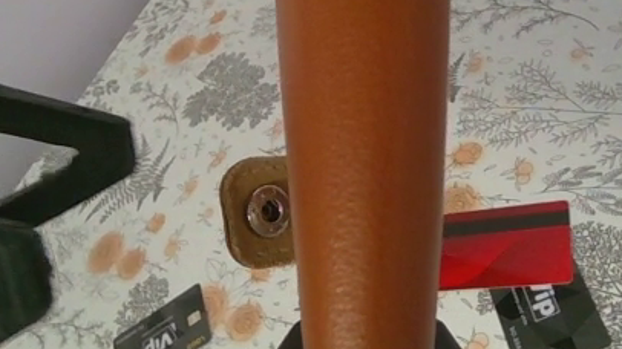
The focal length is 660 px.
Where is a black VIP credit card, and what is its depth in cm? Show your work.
Location: (549, 314)
Edge pixels: (505, 334), (593, 303)
Size in the image = sqrt((593 - 505)**2 + (334 - 303)**2) = 93 px
True size ~ 5.3 cm
Depth = focal length * true size / size in the image = 660 * 5.3 / 93 = 37.6 cm
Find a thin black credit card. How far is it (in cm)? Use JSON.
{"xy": [173, 329], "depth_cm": 49.6}
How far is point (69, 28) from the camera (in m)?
0.783
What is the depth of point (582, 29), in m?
0.478
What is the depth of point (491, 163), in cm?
45.0
